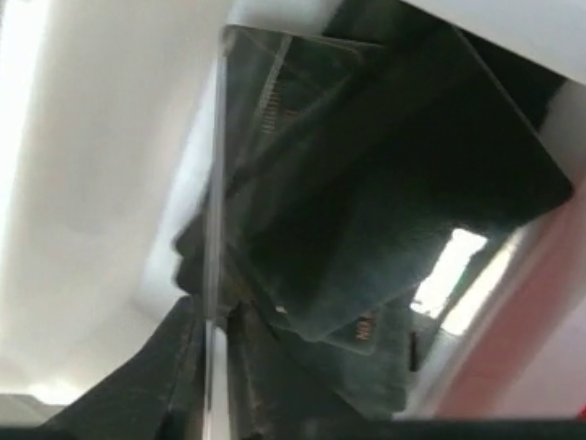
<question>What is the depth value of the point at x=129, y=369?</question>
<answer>Approximately 3.9 in.</answer>
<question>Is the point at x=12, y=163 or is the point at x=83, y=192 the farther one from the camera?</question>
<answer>Farther: the point at x=83, y=192</answer>
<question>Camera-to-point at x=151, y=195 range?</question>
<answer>Depth: 8.1 in.</answer>
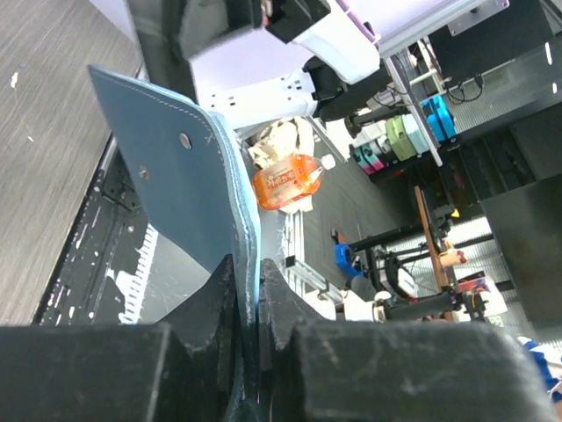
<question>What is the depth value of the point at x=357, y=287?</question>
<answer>Approximately 75.0 in.</answer>
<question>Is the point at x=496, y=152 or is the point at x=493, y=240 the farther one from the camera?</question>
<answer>Farther: the point at x=496, y=152</answer>
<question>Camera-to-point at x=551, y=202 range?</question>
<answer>Depth: 147.4 in.</answer>
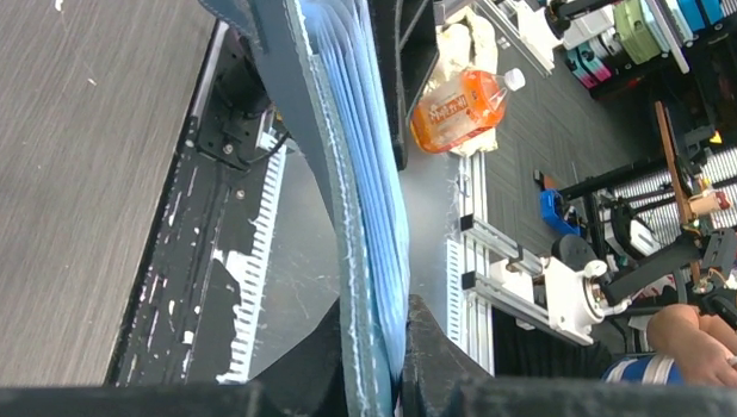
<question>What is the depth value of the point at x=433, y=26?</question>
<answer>Approximately 8.1 in.</answer>
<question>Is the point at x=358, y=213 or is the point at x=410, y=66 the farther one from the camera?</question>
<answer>Farther: the point at x=410, y=66</answer>
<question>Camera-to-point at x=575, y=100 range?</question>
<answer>Depth: 181.4 in.</answer>
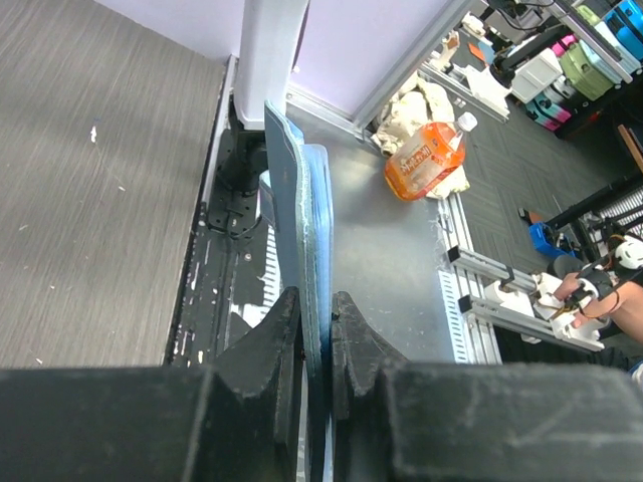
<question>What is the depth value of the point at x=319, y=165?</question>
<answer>Approximately 4.6 in.</answer>
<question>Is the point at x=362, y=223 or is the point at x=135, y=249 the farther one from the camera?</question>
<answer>Farther: the point at x=362, y=223</answer>
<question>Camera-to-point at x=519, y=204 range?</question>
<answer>Depth: 129.3 in.</answer>
